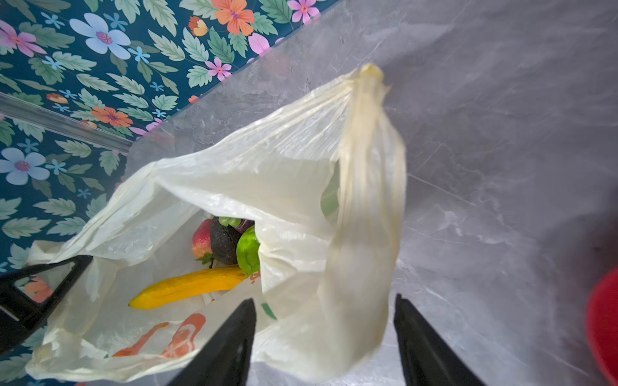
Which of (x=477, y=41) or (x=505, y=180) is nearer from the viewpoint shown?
(x=505, y=180)

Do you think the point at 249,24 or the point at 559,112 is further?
the point at 249,24

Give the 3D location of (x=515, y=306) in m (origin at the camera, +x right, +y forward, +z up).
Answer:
(0.175, 0.197, -0.102)

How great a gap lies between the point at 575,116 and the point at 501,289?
0.561 feet

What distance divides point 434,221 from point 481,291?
73 mm

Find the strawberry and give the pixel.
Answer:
(201, 238)

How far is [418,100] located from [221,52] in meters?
0.439

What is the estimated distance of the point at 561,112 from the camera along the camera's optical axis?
21.3cm

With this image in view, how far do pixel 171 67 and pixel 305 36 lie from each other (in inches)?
13.11

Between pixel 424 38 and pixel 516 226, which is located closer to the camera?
pixel 516 226

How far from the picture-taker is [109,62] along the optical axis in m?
0.477

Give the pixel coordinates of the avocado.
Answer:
(224, 243)

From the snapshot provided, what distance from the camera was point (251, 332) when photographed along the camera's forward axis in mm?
85

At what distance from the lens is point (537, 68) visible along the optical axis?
23.0cm

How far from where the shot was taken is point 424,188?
0.837 feet

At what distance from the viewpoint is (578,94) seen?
21.0 centimetres

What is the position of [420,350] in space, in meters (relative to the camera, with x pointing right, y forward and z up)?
(0.032, 0.072, -0.051)

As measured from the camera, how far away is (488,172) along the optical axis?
22.9 centimetres

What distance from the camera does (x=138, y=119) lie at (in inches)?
24.97

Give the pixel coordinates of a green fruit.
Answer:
[248, 251]
